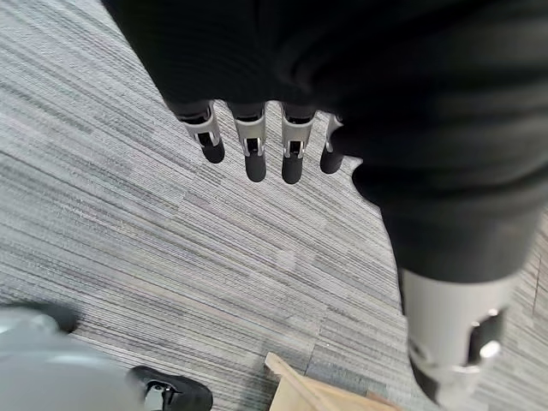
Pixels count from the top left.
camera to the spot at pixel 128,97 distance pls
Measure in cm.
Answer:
The camera is 51 cm from the spot at pixel 128,97.
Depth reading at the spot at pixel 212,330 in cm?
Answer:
The camera is 54 cm from the spot at pixel 212,330.
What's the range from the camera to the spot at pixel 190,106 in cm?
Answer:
Estimated at 9 cm.
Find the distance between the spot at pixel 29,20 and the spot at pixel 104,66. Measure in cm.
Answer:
~14 cm
